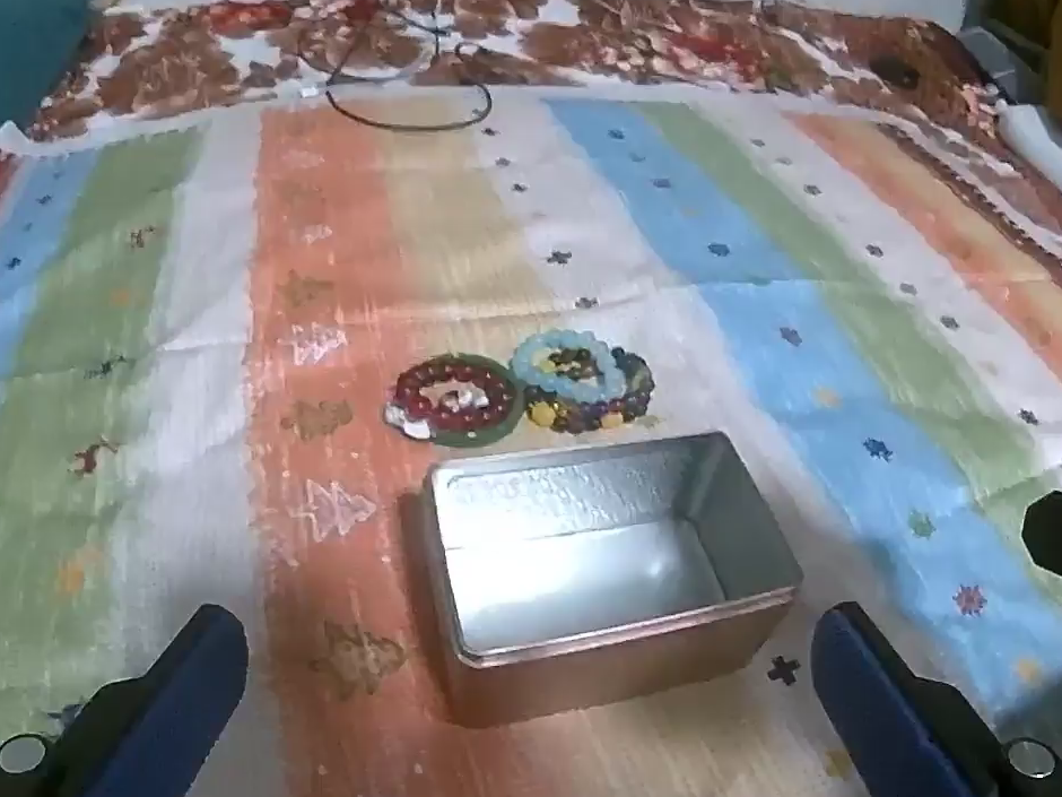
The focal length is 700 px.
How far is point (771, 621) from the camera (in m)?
0.269
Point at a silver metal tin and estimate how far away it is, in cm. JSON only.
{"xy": [602, 573], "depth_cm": 33.1}
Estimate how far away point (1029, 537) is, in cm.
12.7
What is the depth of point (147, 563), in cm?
30.2
